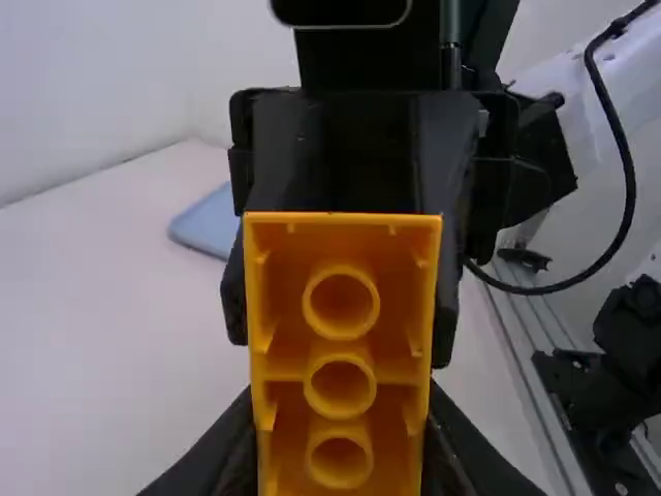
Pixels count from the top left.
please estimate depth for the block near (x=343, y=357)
75 mm
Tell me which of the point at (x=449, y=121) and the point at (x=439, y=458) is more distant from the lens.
The point at (x=449, y=121)
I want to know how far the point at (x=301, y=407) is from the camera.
80 mm
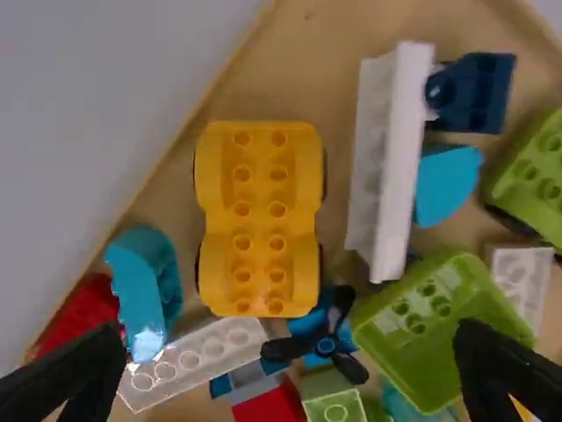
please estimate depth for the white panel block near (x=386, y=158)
141 mm
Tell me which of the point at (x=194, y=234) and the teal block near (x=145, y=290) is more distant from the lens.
The point at (x=194, y=234)
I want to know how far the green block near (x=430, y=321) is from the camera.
181 mm
